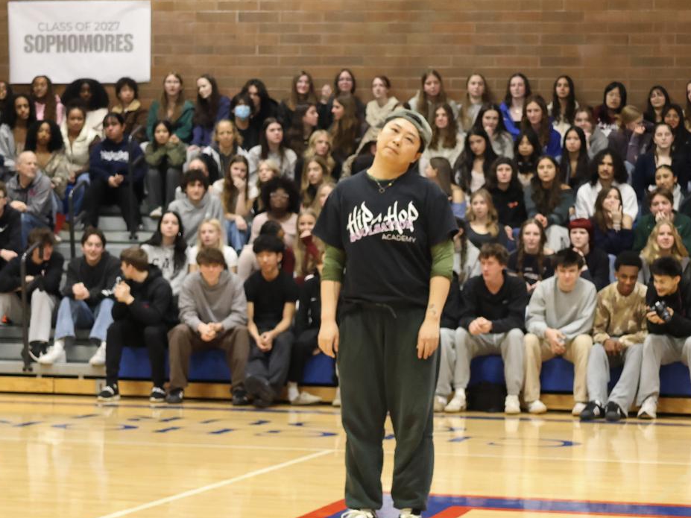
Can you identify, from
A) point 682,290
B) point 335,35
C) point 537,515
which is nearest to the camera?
point 537,515

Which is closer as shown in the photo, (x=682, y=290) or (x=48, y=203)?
(x=682, y=290)

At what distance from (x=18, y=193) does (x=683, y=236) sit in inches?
251

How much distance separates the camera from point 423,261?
21.0 ft

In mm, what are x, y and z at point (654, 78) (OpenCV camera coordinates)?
(3274, -1914, 16213)

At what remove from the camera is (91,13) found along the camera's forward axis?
57.1ft

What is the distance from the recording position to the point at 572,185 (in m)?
14.3

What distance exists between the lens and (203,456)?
29.7ft

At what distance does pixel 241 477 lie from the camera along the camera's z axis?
819 centimetres

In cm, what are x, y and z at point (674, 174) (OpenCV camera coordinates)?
(302, -78, 1402)

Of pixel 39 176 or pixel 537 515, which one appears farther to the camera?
pixel 39 176

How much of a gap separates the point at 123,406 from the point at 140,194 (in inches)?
163

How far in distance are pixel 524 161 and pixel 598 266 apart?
5.98 ft

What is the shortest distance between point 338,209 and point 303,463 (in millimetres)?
2664

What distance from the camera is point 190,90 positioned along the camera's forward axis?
17.3m

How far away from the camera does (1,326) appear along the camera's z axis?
13.4 metres

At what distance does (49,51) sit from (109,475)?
10180 millimetres

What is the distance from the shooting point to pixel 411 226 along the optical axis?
635 cm

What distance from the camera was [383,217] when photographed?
6.37 m

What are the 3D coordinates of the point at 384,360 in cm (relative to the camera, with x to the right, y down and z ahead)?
(16, 42, 641)

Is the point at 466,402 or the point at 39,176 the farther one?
the point at 39,176

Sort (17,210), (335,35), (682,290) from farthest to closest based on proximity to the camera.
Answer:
1. (335,35)
2. (17,210)
3. (682,290)

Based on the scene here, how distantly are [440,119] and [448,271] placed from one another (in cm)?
914
